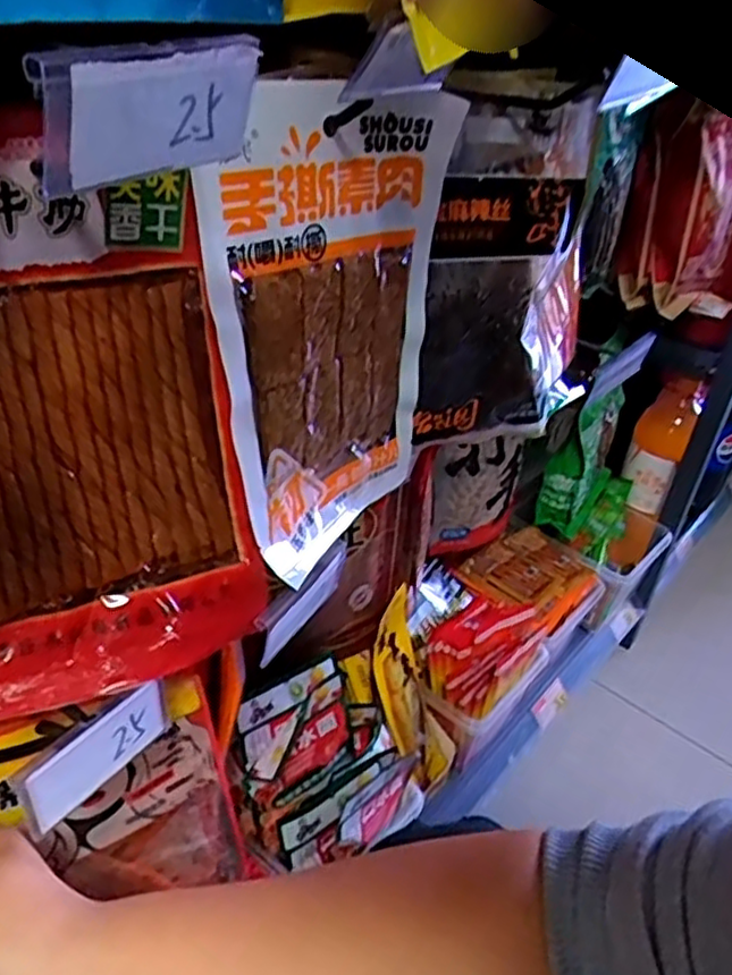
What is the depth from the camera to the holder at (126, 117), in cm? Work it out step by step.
Opposite edges: (26, 77), (258, 41)
Actual span across the line of sight ≈ 7.6 cm
Span in the image = √((258 - 26)² + (77 - 41)²) = 235 px
Focal length ≈ 760 px
Distance from the camera = focal length · actual span / span in the image = 760 · 7.6 / 235 = 24.6 cm
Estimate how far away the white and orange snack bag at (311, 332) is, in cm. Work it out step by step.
Opposite edges: (337, 81), (265, 563)
Actual span across the line of sight ≈ 27.3 cm
Span in the image = √((337 - 265)² + (563 - 81)²) = 487 px
Distance from the camera = focal length · actual span / span in the image = 760 · 27.3 / 487 = 42.6 cm
